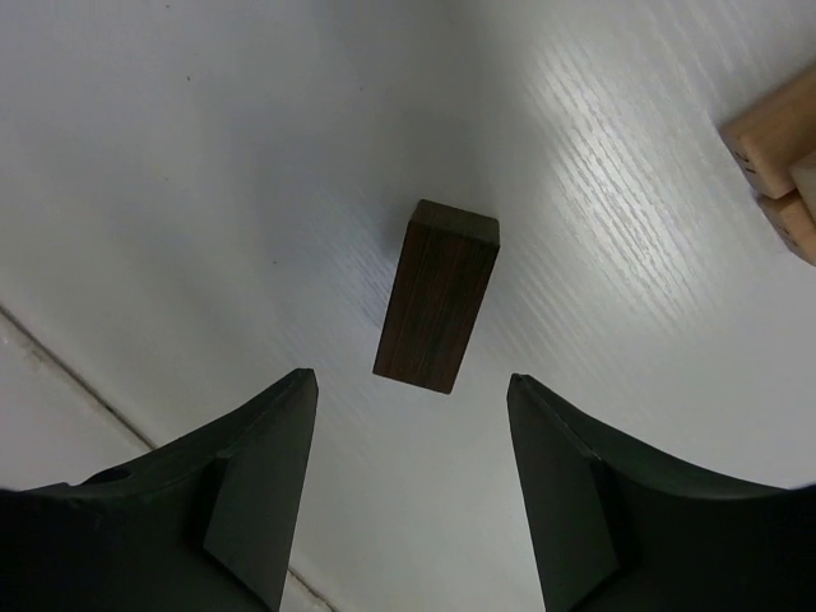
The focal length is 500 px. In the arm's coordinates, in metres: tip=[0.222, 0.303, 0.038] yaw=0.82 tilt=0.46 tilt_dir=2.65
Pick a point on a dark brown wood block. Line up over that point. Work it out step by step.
Dark brown wood block: pixel (451, 242)
Spot straight below the gripper: (417, 345)
Error right in the image ≈ 0.010 m
Error up in the image ≈ 0.037 m
Image right, in the arm's axes = (cos(yaw), sin(yaw)) = (cos(0.82), sin(0.82)) = (0.682, 0.731)
Image up, in the arm's axes = (-sin(yaw), cos(yaw)) = (-0.731, 0.682)
Move = error right × image right + error up × image up = 0.010 × (0.682, 0.731) + 0.037 × (-0.731, 0.682) = (-0.020, 0.033) m
Target = tip + move = (0.222, 0.303) + (-0.020, 0.033) = (0.202, 0.336) m
Distance to move = √((-0.020)² + 0.033²) = 0.039 m
Lined up before the move (within 0.02 m)? 0.039 ≥ 0.02, so no
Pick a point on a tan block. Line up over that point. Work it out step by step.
Tan block: pixel (774, 134)
Spot straight below the gripper: (417, 345)
Error right in the image ≈ 0.104 m
Error up in the image ≈ 0.069 m
Image right, in the arm's axes = (cos(yaw), sin(yaw)) = (cos(0.82), sin(0.82)) = (0.682, 0.731)
Image up, in the arm's axes = (-sin(yaw), cos(yaw)) = (-0.731, 0.682)
Move = error right × image right + error up × image up = 0.104 × (0.682, 0.731) + 0.069 × (-0.731, 0.682) = (0.020, 0.123) m
Target = tip + move = (0.222, 0.303) + (0.020, 0.123) = (0.242, 0.426) m
Distance to move = √(0.020² + 0.123²) = 0.125 m
Lined up before the move (within 0.02 m)? 0.125 ≥ 0.02, so no
